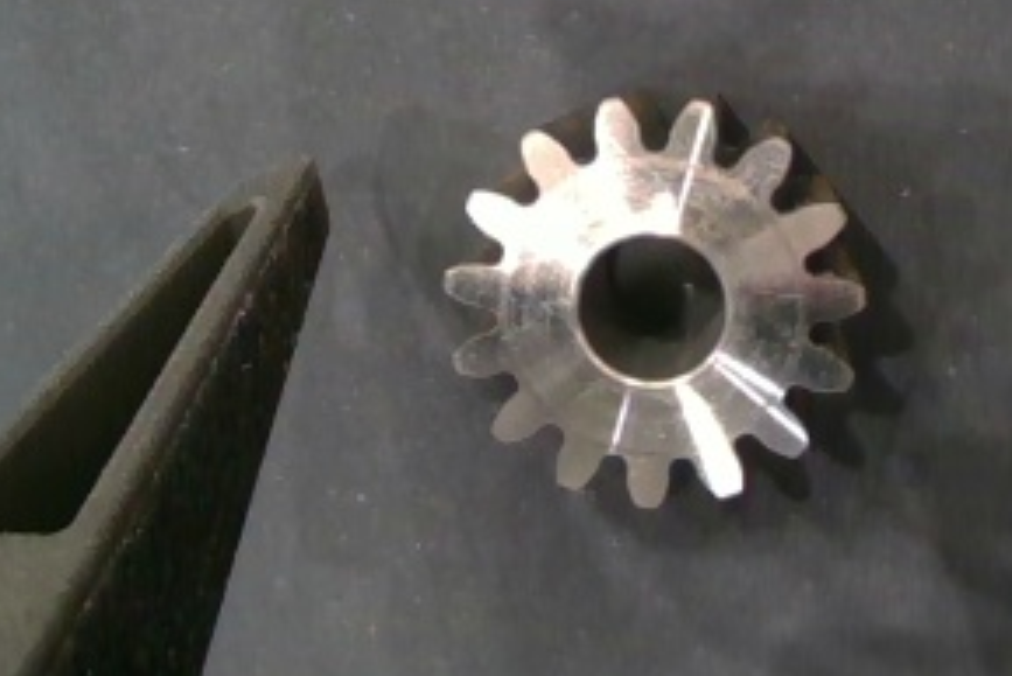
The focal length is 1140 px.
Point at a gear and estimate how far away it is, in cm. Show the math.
Location: (632, 250)
Opposite edges: (631, 114), (676, 458)
Apparent span = sqrt((676 - 631)^2 + (458 - 114)^2) = 347 px
Real span ≈ 3.5 cm
Distance = focal length * real span / apparent span = 1140 * 3.5 / 347 = 11.5 cm
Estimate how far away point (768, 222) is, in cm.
11.0
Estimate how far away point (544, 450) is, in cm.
14.2
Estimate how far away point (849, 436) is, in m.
0.138
